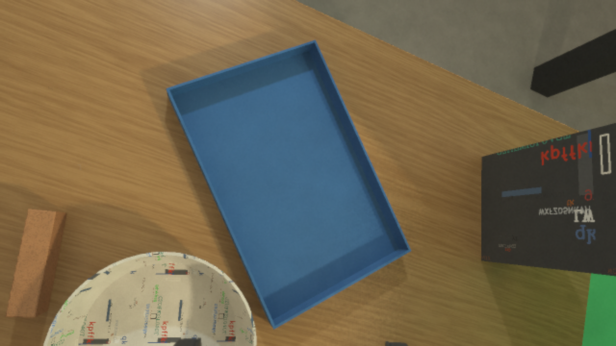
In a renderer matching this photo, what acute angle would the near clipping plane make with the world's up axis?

72 degrees.

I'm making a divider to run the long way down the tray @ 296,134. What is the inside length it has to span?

22cm.

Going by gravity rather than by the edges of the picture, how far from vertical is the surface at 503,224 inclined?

0 degrees.

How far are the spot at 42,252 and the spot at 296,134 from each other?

22cm.

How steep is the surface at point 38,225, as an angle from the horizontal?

0 degrees.

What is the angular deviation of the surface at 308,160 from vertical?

90 degrees.

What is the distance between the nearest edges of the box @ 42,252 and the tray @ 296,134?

11cm.

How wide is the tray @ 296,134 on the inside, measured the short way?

14cm.

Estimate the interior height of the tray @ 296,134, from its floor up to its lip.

2cm.

